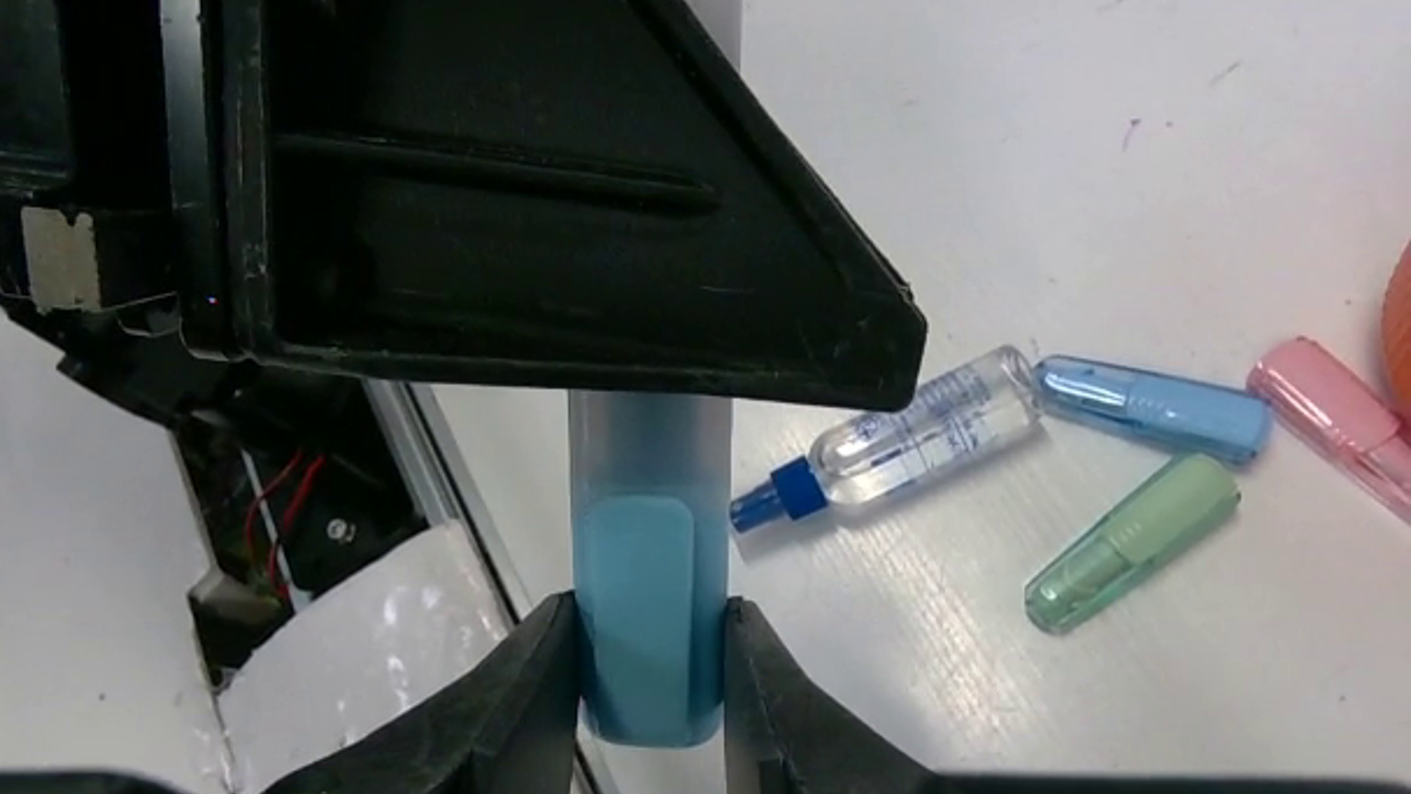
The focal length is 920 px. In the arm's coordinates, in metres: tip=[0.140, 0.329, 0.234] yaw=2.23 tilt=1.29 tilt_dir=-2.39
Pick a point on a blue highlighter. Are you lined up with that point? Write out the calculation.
Blue highlighter: pixel (648, 583)
Spot straight below the gripper: (650, 620)
Error right in the image ~ 0.006 m
Error up in the image ~ 0.001 m
Image right, in the arm's axes = (cos(yaw), sin(yaw)) = (cos(2.23), sin(2.23)) = (-0.612, 0.790)
Image up, in the arm's axes = (-sin(yaw), cos(yaw)) = (-0.790, -0.612)
Move = error right * image right + error up * image up = 0.006 * (-0.612, 0.790) + 0.001 * (-0.790, -0.612) = (-0.004, 0.004) m
New position = tip + move = (0.140, 0.329) + (-0.004, 0.004) = (0.136, 0.333) m
Length of the move = sqrt((-0.004)**2 + 0.004**2) = 0.006 m
Lined up (within 0.02 m)? 0.006 < 0.02, so yes
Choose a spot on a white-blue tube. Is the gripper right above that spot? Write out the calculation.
White-blue tube: pixel (885, 452)
Spot straight below the gripper: (650, 620)
Error right in the image ~ 0.027 m
Error up in the image ~ 0.116 m
Image right, in the arm's axes = (cos(yaw), sin(yaw)) = (cos(2.23), sin(2.23)) = (-0.612, 0.790)
Image up, in the arm's axes = (-sin(yaw), cos(yaw)) = (-0.790, -0.612)
Move = error right * image right + error up * image up = 0.027 * (-0.612, 0.790) + 0.116 * (-0.790, -0.612) = (-0.108, -0.050) m
New position = tip + move = (0.140, 0.329) + (-0.108, -0.050) = (0.032, 0.279) m
Length of the move = sqrt((-0.108)**2 + (-0.050)**2) = 0.119 m
Lined up (within 0.02 m)? 0.119 >= 0.02, so no
